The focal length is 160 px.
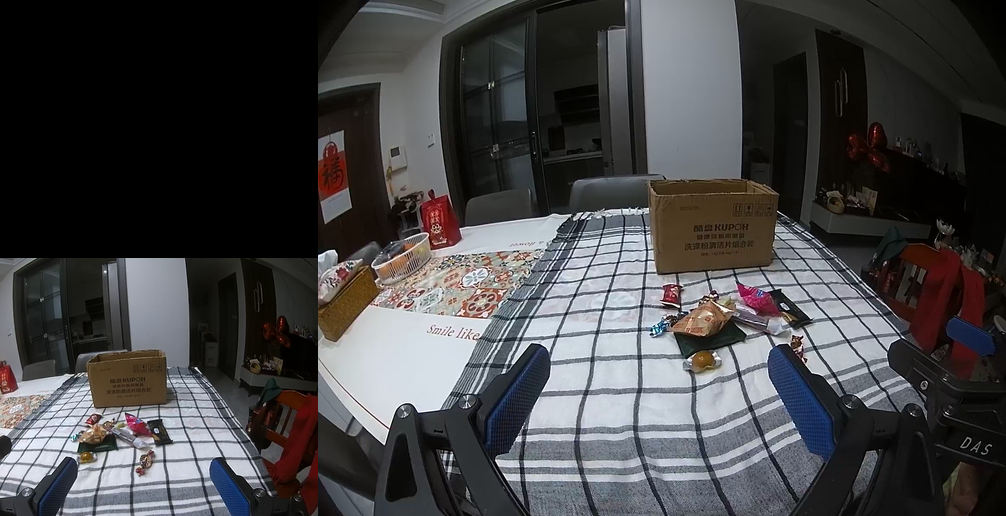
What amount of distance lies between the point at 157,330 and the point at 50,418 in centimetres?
136.8

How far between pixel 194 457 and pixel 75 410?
0.412 metres

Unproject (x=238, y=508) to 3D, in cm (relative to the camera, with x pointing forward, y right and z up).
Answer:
(5.8, 4.4, -6.0)

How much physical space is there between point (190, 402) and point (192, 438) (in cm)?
18.3

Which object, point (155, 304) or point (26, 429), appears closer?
point (26, 429)

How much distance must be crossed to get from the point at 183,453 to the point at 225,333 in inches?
132.50

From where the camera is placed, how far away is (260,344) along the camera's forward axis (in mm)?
2263

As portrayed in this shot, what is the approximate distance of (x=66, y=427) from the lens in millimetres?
395

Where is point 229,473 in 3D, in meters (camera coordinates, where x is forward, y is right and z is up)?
(0.080, 0.044, -0.050)

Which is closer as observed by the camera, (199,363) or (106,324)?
(106,324)

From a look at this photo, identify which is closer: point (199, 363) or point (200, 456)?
point (200, 456)

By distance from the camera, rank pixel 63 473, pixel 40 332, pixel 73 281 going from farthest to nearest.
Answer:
pixel 73 281, pixel 40 332, pixel 63 473

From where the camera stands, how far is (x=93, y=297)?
3.205 metres

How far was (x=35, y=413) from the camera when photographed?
1.540 ft

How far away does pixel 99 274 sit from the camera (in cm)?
298.3

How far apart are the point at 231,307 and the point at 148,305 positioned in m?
2.044

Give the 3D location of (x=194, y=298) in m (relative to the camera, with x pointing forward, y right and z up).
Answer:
(3.449, 0.899, 2.190)

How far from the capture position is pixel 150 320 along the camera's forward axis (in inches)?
60.54

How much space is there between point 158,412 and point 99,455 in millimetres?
220

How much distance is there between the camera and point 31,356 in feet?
5.588

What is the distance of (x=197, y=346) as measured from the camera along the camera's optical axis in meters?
3.808

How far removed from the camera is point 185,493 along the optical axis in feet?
0.734

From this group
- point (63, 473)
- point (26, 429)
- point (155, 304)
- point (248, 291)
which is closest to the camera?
point (63, 473)
